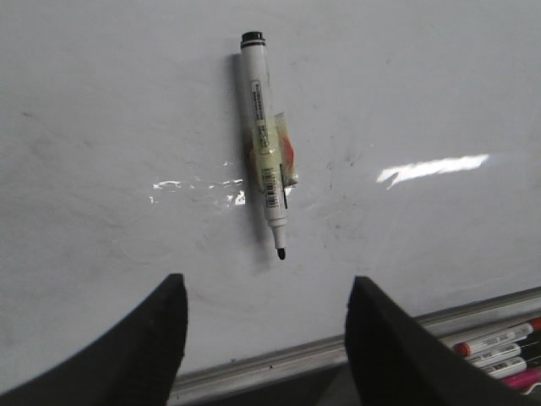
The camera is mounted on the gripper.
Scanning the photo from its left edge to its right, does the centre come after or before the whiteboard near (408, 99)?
Before.
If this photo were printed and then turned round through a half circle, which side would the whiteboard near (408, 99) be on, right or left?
Left.
